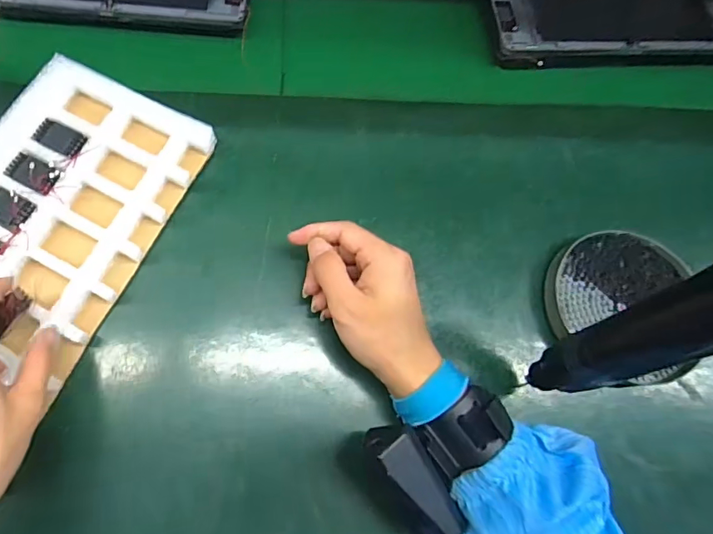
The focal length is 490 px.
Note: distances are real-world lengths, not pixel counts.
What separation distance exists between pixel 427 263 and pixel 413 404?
0.116m

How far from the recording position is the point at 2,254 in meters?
0.317

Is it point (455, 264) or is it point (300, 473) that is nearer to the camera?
point (300, 473)

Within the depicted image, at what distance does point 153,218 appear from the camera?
35.9cm

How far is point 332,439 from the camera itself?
0.355 metres

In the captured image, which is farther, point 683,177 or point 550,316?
point 683,177

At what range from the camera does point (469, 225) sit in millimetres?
425

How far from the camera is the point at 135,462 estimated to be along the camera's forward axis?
1.069 ft

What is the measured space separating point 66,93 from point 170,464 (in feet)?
0.982

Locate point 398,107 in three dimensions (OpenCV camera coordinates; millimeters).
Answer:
(38, -148, 448)

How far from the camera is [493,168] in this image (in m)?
0.442

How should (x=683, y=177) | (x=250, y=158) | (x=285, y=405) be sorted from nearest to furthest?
1. (x=285, y=405)
2. (x=250, y=158)
3. (x=683, y=177)

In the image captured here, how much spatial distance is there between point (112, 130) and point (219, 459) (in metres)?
0.263

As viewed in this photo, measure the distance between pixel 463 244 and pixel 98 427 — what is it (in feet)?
1.015

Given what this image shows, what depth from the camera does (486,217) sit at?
430mm

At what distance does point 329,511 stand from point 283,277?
0.533ft

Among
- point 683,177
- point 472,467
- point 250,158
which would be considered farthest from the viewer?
point 683,177

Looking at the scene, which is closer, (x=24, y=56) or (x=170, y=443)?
(x=170, y=443)

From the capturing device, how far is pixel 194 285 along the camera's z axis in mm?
364

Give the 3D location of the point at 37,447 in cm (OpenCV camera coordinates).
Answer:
(-21.7, 12.3, 31.5)

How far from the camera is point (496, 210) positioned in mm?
434

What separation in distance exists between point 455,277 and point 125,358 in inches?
10.23

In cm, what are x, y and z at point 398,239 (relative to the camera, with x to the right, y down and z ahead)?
(3.2, -2.3, 40.4)
